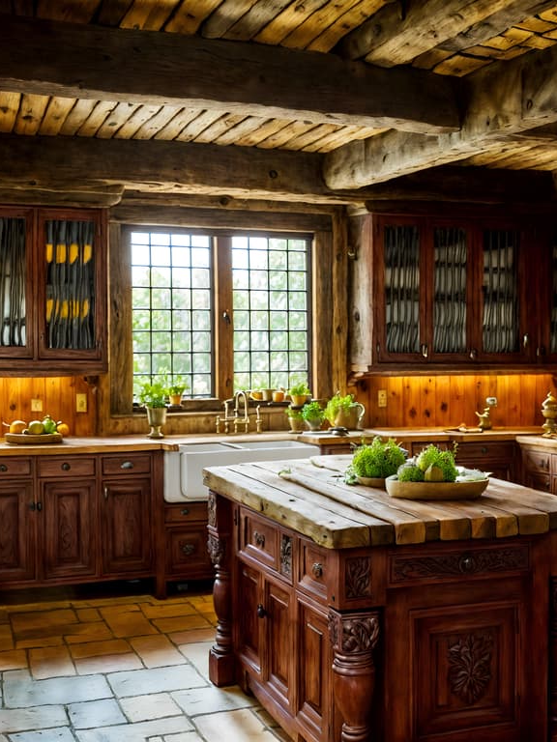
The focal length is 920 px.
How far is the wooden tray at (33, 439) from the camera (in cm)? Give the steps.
Endpoints: (4, 438), (63, 439)
True size: about 38.3 cm
Size in the image = sqrt((63 - 4)^2 + (439 - 438)^2) = 59 px
Distance = focal length * true size / size in the image = 920 * 38.3 / 59 = 597.2 cm
